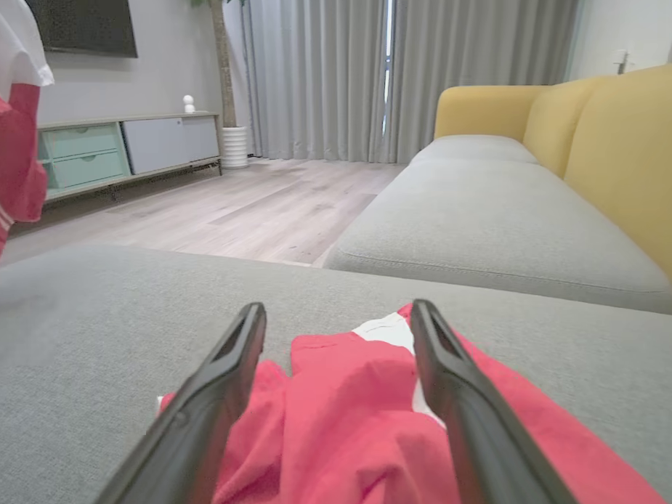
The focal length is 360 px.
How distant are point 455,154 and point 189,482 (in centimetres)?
169.9

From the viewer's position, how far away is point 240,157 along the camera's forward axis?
3402 millimetres

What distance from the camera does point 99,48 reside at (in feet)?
7.462

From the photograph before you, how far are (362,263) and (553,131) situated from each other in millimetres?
1434

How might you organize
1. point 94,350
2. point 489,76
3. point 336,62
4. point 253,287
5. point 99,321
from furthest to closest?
1. point 336,62
2. point 489,76
3. point 253,287
4. point 99,321
5. point 94,350

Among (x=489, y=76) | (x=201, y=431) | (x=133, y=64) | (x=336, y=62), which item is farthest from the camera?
(x=336, y=62)

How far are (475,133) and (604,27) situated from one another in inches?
35.25

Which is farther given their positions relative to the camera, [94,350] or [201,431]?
[94,350]

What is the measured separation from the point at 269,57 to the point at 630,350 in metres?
4.123

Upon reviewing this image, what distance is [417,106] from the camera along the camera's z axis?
11.405 ft

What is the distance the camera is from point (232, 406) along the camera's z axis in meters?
0.079

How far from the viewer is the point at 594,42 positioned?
7.635 feet

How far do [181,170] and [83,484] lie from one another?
3.368 meters

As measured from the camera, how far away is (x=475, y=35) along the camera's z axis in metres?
3.153

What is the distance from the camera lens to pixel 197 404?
0.070 meters

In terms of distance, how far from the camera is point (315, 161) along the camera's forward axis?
150.68 inches

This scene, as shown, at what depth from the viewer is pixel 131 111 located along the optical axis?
2.645m

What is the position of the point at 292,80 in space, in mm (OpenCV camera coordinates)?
(-442, -1724, 3760)

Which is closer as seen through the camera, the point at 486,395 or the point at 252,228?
the point at 486,395

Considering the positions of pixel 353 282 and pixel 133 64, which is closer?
pixel 353 282

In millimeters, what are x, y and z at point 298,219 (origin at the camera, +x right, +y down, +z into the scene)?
(-202, -170, 1927)

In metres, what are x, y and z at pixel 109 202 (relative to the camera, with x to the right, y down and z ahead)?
(-1.464, -0.316, 2.311)

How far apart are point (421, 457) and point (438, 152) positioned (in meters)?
1.717
